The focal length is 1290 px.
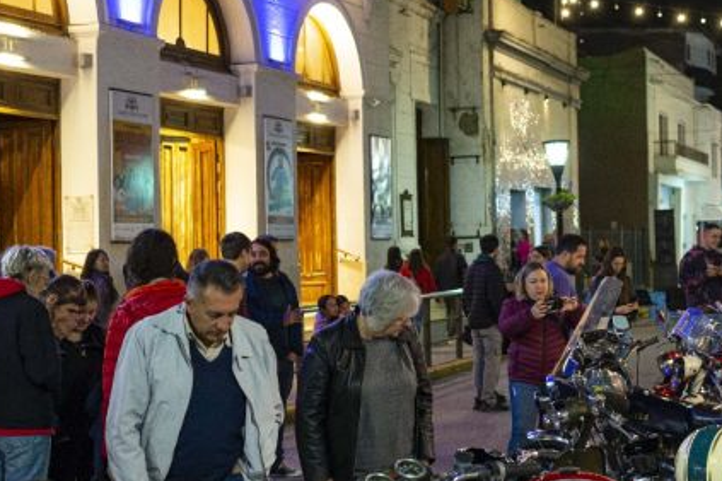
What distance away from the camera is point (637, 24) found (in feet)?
191

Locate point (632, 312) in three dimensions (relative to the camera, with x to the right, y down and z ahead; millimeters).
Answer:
(2142, 573, 10066)

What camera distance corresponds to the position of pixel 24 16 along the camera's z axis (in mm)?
14389

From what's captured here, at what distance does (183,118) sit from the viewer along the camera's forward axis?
58.1ft

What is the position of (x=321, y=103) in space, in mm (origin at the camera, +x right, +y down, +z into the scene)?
(-639, -2254, 21118)

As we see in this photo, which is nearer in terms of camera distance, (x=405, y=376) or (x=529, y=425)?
(x=405, y=376)

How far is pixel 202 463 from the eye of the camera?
17.2ft

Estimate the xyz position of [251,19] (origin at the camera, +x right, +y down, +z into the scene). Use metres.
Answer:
(-1.56, -3.17, 18.50)

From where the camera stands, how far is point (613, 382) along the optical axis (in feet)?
24.9

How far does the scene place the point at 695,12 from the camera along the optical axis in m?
35.0

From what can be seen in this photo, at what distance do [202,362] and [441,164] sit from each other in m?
22.1

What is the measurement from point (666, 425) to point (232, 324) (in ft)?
11.0

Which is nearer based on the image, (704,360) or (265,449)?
(265,449)

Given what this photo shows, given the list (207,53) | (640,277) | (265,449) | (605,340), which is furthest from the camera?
(640,277)

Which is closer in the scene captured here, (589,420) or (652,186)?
(589,420)

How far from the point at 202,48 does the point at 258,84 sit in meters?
1.07

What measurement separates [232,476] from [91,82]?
1039cm

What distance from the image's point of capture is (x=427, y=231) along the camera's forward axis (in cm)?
2659

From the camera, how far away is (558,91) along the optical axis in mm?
34826

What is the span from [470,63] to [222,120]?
1019 cm

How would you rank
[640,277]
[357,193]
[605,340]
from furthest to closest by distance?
[640,277] > [357,193] > [605,340]

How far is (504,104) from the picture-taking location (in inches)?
1177

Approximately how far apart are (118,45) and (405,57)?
1113 centimetres
